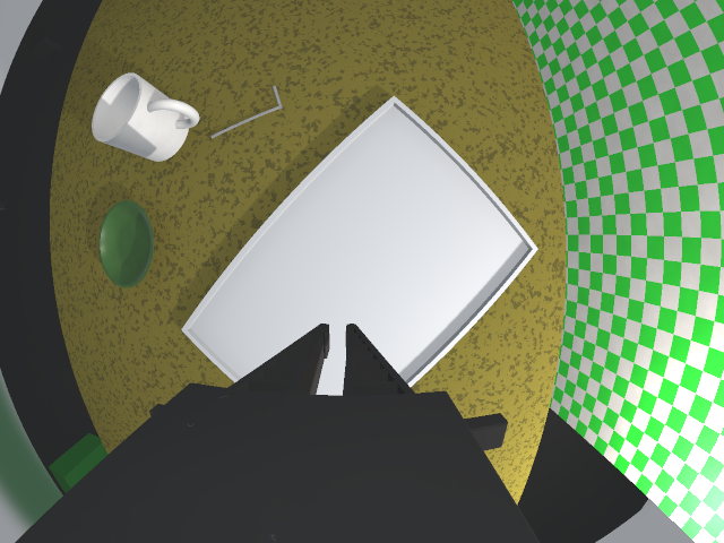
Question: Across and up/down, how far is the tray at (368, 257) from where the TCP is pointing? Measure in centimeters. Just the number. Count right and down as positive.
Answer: +2, -4

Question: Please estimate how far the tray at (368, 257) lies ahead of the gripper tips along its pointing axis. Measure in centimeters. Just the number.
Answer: 11

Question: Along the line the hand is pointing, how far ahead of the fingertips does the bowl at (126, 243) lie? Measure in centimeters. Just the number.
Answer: 10

